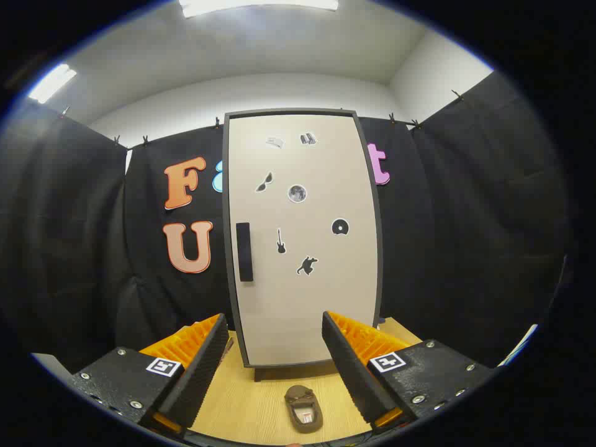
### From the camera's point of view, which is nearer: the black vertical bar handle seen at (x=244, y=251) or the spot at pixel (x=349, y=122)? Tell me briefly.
The black vertical bar handle seen at (x=244, y=251), it seems.

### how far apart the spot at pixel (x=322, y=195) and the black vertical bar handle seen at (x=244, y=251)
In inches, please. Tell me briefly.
Somewhere around 8.9 in.

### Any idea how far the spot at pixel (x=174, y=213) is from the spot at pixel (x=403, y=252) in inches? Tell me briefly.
roughly 53.3 in

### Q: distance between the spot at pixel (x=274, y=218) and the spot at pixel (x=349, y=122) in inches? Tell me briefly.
Somewhere around 14.6 in.

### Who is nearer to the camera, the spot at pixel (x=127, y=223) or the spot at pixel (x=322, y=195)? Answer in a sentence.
That would be the spot at pixel (x=322, y=195).

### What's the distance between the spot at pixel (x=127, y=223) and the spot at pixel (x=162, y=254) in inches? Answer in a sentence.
That's roughly 14.4 in.

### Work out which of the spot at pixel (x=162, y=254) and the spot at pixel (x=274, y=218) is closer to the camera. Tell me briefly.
Going with the spot at pixel (x=274, y=218).

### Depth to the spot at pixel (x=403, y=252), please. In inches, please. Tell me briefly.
42.9 in, roughly.

